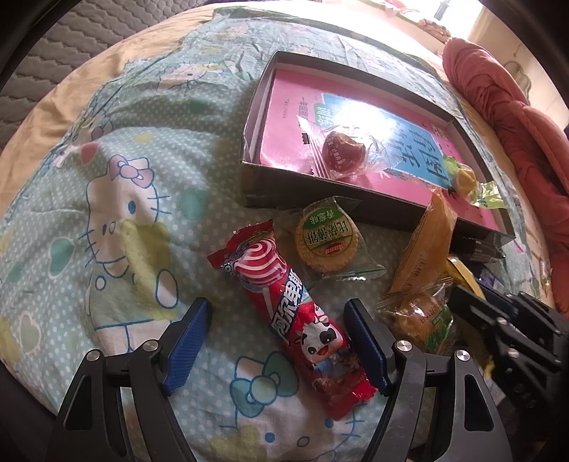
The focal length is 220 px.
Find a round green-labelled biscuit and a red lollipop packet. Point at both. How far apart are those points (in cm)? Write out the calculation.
Round green-labelled biscuit: at (325, 243), depth ~ 11.1 cm
Red lollipop packet: at (294, 305), depth ~ 9.6 cm
Offset across the image ~ 3.2 cm
Depth offset = 11.1 - 9.6 = 1.5 cm
Straight-line distance = sqrt(offset across the image**2 + depth offset**2) = sqrt(3.2**2 + 1.5**2) = 3.5 cm
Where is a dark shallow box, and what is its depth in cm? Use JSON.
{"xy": [305, 198], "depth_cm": 12.7}
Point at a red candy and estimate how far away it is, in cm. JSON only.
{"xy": [343, 152], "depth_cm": 13.3}
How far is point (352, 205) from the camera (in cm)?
12.7
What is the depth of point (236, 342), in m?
0.099
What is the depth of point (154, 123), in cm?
15.6
